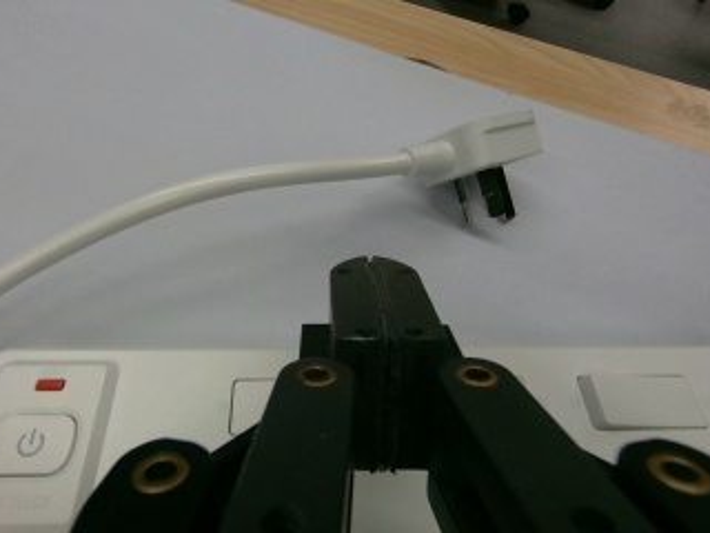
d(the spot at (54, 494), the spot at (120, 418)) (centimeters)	1.9
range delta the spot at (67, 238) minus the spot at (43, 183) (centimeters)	-5.1
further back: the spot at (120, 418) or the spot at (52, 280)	spot at (52, 280)
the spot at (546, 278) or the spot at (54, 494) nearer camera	spot at (54, 494)
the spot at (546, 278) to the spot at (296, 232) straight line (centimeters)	9.3
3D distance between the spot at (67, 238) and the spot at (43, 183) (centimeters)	7.1
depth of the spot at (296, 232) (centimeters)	17.9
